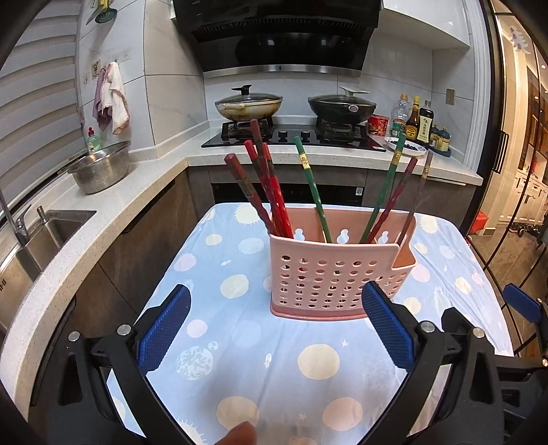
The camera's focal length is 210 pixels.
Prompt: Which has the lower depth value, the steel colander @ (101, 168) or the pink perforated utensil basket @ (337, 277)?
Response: the pink perforated utensil basket

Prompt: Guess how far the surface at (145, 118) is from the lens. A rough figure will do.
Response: 632 mm

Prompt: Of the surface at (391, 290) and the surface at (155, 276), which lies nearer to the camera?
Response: the surface at (391, 290)

